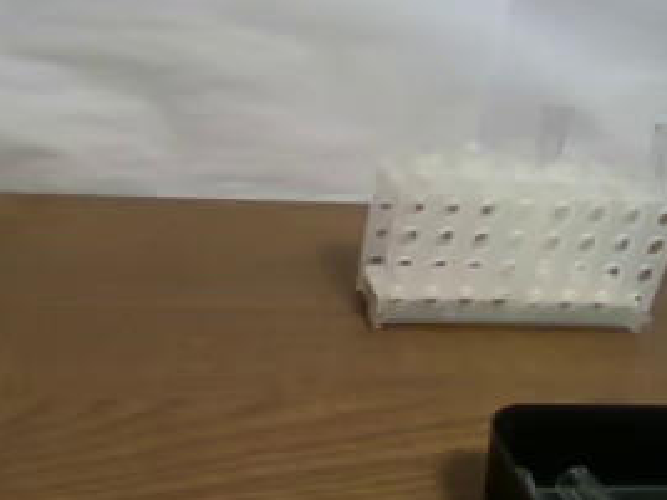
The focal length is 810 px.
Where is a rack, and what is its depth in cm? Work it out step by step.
Location: (518, 250)
Edge pixels: (520, 323), (522, 159)
Size in the image = √((522 - 520)² + (323 - 159)²) = 164 px
Physical size ≈ 10.0 cm
Distance = focal length · physical size / size in the image = 810 · 10.0 / 164 = 49.4 cm
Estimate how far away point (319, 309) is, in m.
0.502
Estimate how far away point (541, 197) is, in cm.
46.2
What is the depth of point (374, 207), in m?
0.484
